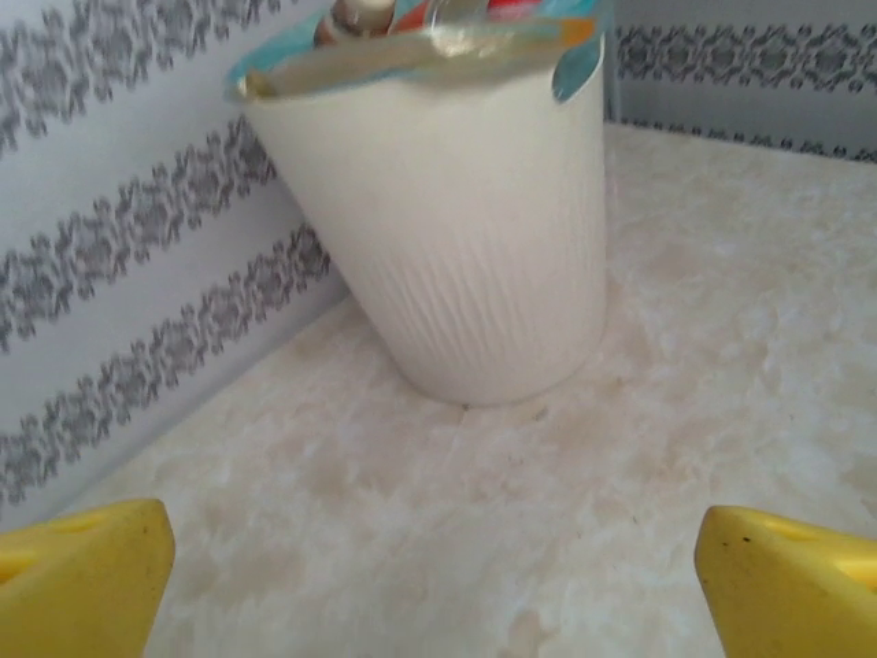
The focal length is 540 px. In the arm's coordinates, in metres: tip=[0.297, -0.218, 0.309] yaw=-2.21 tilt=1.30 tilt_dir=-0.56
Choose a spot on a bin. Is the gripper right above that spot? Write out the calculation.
Bin: pixel (452, 199)
Spot straight below the gripper: below the picture
Error right in the picture ≈ -0.008 m
Error up in the picture ≈ 0.244 m
Picture right, in the arm's axes = (cos(yaw), sin(yaw)) = (cos(-2.21), sin(-2.21)) = (-0.597, -0.803)
Picture up, in the arm's axes = (-sin(yaw), cos(yaw)) = (0.803, -0.597)
Move = error right × picture right + error up × picture up = -0.008 × (-0.597, -0.803) + 0.244 × (0.803, -0.597) = (0.201, -0.139) m
Goal = tip + move = (0.297, -0.218) + (0.201, -0.139) = (0.498, -0.357) m
Distance to move = √(0.201² + (-0.139)²) = 0.244 m
Lined up (within 0.02 m)? 0.244 ≥ 0.02, so no
